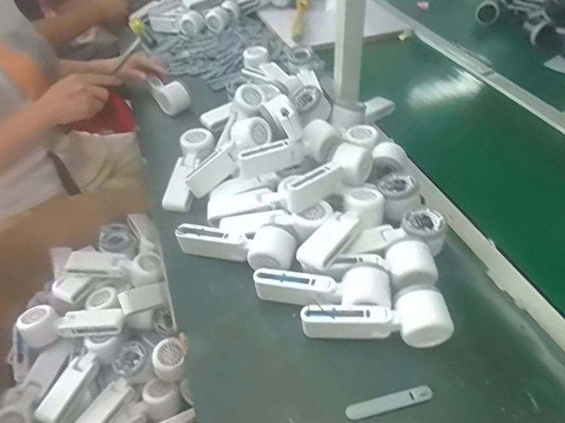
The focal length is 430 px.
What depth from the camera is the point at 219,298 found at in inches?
22.81

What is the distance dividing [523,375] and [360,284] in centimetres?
20.2

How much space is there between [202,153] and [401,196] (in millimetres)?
330

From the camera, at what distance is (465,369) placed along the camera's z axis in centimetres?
47.8

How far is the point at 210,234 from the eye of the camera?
591mm

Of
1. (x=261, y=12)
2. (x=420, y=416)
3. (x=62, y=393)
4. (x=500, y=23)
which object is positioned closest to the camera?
(x=420, y=416)

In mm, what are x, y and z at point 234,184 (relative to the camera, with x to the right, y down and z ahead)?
(-76, -42, 673)

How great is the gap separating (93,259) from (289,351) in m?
0.432

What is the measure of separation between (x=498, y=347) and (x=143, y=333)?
56.5 cm

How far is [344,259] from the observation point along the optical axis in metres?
0.549

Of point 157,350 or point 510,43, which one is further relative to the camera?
point 510,43

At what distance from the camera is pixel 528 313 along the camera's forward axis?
515 millimetres

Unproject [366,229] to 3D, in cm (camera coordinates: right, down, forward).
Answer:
(11.6, 2.5, 58.9)

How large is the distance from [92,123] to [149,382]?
2.388 ft

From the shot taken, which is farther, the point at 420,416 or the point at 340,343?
the point at 340,343

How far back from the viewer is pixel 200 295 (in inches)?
23.21

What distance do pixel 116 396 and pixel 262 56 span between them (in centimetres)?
74.9

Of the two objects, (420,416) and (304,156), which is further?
(304,156)

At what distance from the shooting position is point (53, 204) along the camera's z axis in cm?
91.4

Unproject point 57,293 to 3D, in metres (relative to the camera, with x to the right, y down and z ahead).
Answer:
(-0.391, 0.143, 0.738)

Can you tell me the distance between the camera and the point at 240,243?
1.876ft

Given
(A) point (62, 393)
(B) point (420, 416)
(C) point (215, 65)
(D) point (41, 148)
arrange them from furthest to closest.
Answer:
(C) point (215, 65) → (D) point (41, 148) → (A) point (62, 393) → (B) point (420, 416)

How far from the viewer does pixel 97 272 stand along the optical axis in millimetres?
738
